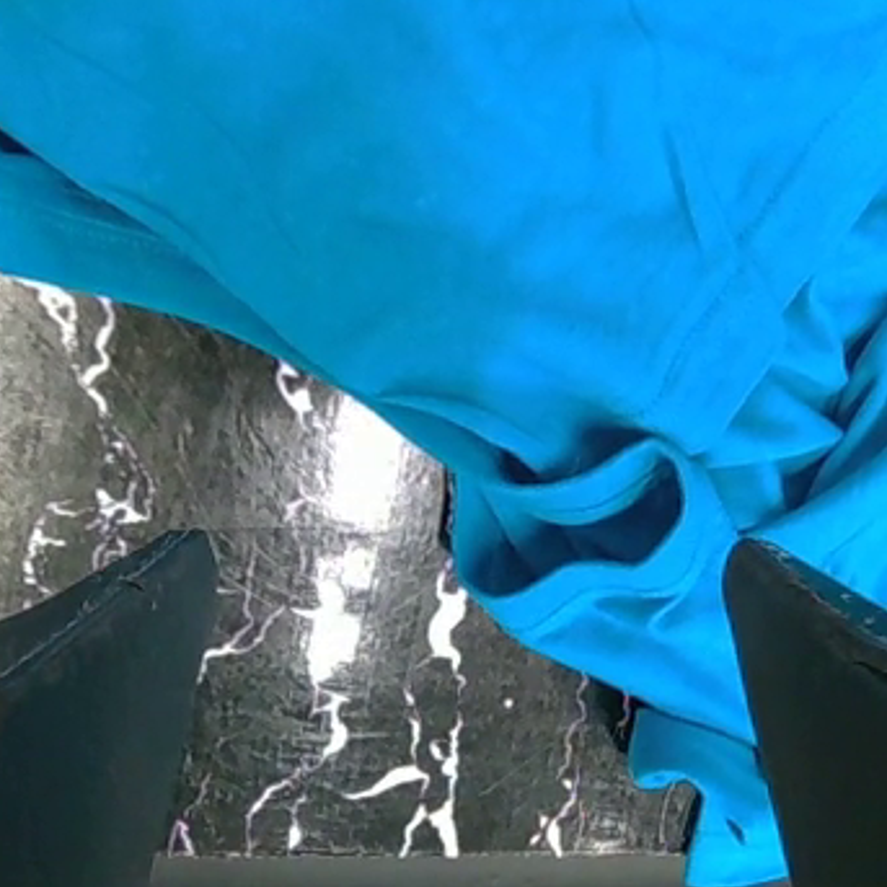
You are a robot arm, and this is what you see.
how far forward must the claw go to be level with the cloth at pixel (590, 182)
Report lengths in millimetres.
108 millimetres

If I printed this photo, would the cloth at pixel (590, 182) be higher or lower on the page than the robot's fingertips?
higher

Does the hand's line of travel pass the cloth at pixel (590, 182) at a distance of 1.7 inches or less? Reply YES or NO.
YES

